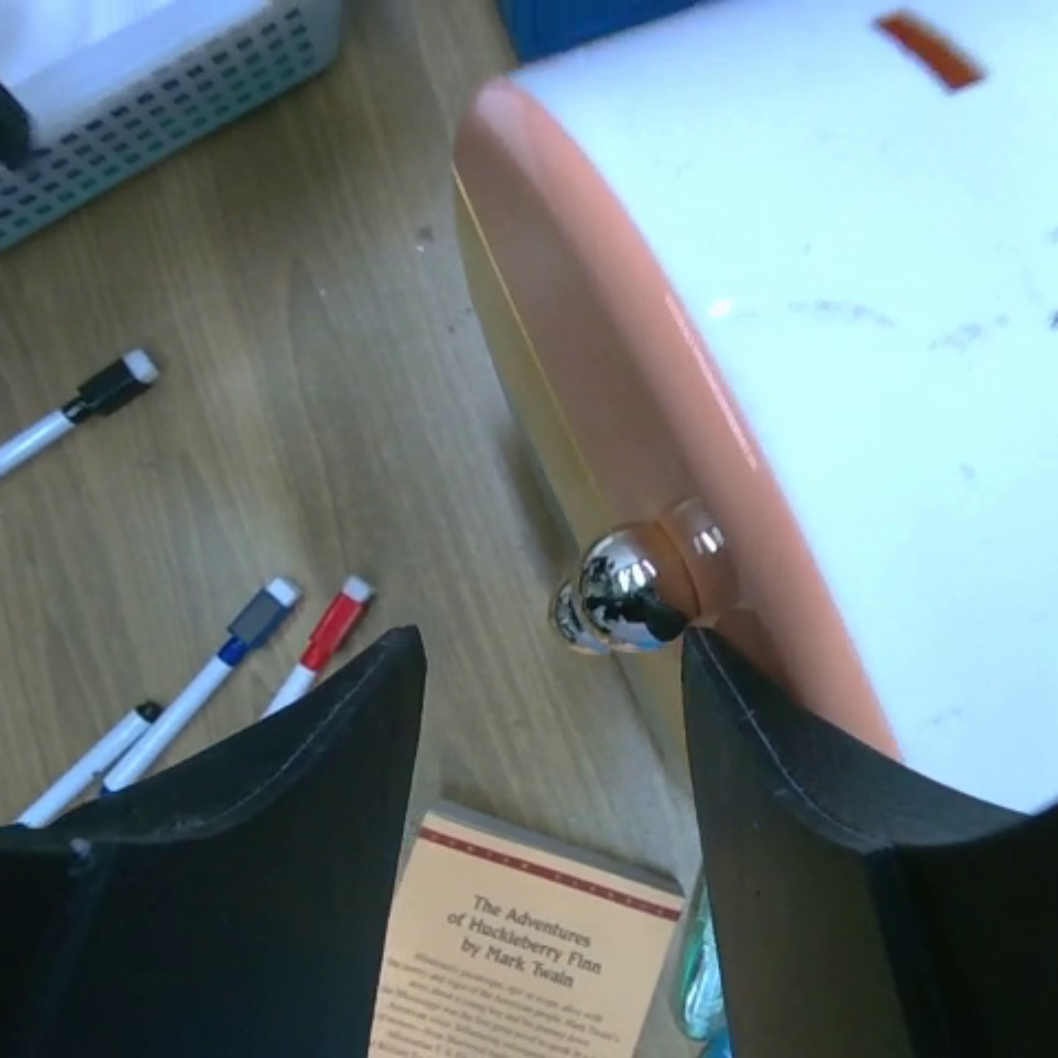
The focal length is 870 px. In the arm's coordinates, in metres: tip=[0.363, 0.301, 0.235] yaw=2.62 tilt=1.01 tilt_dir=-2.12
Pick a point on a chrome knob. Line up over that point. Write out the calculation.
Chrome knob: pixel (624, 598)
Going straight down, the gripper lands at: (548, 650)
Gap right in the picture ≈ 0.012 m
Gap up in the picture ≈ 0.008 m
Picture right, in the arm's axes = (cos(yaw), sin(yaw)) = (cos(2.62), sin(2.62)) = (-0.867, 0.498)
Picture up, in the arm's axes = (-sin(yaw), cos(yaw)) = (-0.498, -0.867)
Move = gap right * picture right + gap up * picture up = 0.012 * (-0.867, 0.498) + 0.008 * (-0.498, -0.867) = (-0.014, -0.001) m
Goal = tip + move = (0.363, 0.301) + (-0.014, -0.001) = (0.349, 0.300) m
Length of the move = sqrt((-0.014)^2 + (-0.001)^2) = 0.014 m
Lined up already (within 0.02 m)? 0.014 < 0.02, so yes
